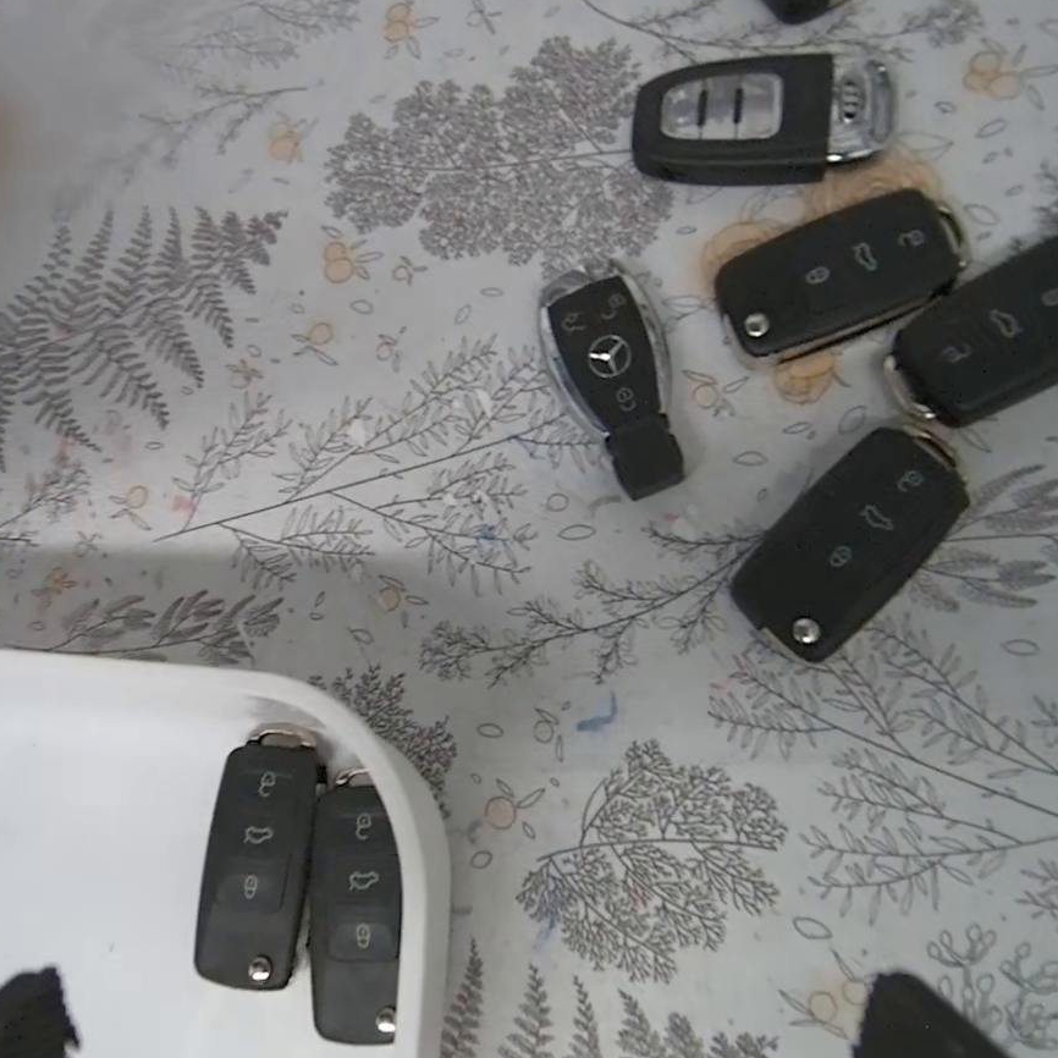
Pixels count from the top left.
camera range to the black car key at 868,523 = 0.22 metres.
